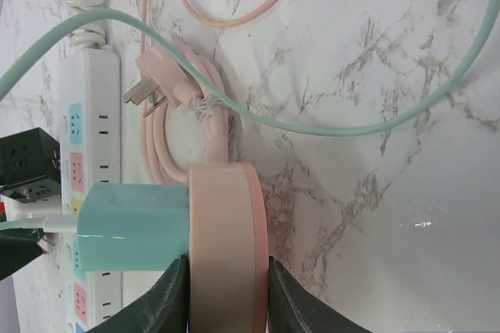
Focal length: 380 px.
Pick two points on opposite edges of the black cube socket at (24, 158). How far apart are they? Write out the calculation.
Physical size ≈ 8.0 cm
Opposite edges: (21, 133), (31, 202)
Apparent size = √((31 - 21)² + (202 - 133)²) = 70 px
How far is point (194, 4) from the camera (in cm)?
23.7
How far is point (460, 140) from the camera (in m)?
0.129
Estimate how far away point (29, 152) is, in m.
0.393
